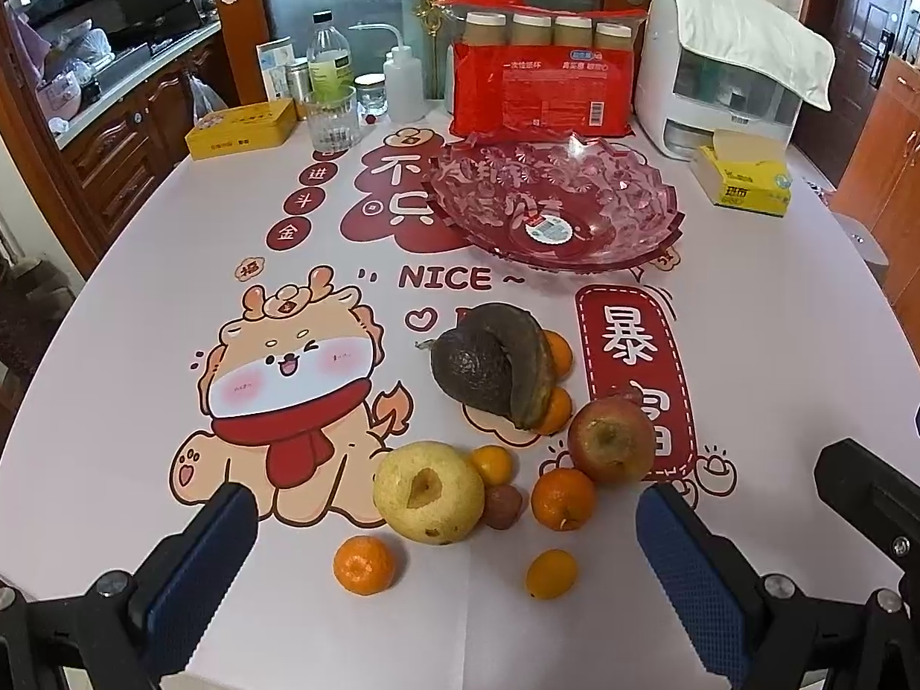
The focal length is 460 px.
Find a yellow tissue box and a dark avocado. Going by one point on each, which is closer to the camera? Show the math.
Yellow tissue box: pixel (743, 181), depth ≈ 49.9 cm
Dark avocado: pixel (483, 368), depth ≈ 33.4 cm
Depths: 33.4 < 49.9
Answer: dark avocado
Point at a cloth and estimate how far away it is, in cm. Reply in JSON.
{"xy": [753, 31], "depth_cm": 40.0}
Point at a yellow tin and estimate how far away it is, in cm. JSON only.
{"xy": [241, 129], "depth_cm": 63.1}
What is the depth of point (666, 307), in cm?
42.9
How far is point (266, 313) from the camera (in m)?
0.438
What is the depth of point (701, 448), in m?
0.337
